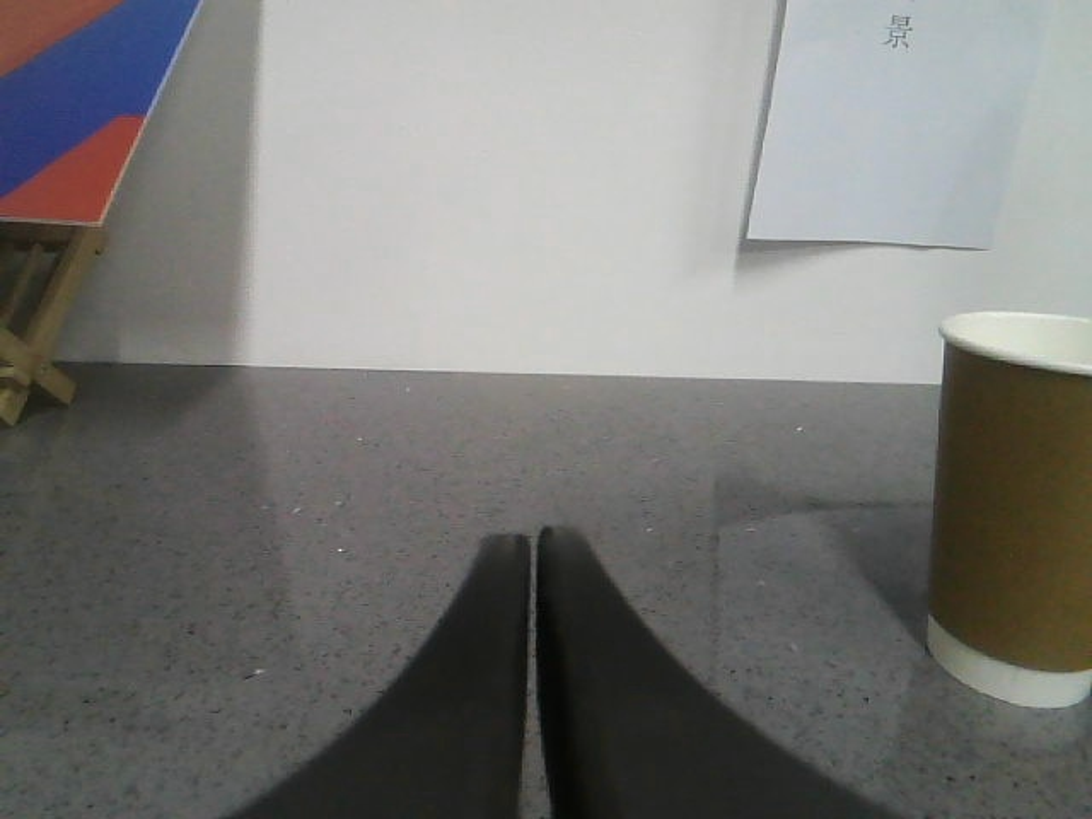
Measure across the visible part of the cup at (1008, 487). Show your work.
True span ≈ 15.0 cm
Edges: (1008, 313), (1008, 702)
Span in pixels = 702 - 313 = 389 px
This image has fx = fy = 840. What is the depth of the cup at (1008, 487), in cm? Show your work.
Depth = focal length · true span / span in pixels = 840 · 15.0 / 389 = 32.4 cm
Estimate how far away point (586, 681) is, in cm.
7.9
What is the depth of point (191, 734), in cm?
28.0
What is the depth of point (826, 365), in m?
0.71
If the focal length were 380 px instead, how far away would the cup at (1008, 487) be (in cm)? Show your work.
Depth = focal length · true span / span in pixels = 380 · 15.0 / 389 = 14.7 cm
